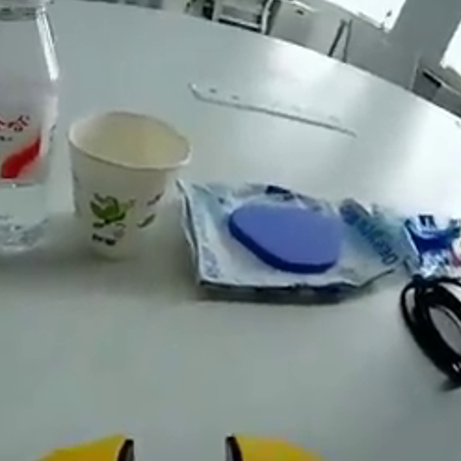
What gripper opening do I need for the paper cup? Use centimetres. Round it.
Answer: 6 centimeters or so.
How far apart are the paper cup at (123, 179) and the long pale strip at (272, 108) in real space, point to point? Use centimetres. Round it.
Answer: That's roughly 42 centimeters.
